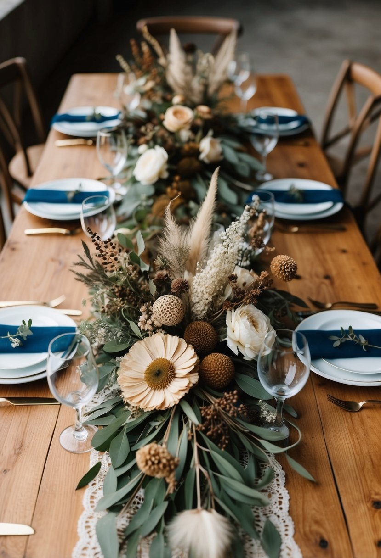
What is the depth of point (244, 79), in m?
2.391
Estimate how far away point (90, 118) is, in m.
2.207
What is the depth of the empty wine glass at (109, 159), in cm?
168.6
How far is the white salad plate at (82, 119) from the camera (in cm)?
217.4
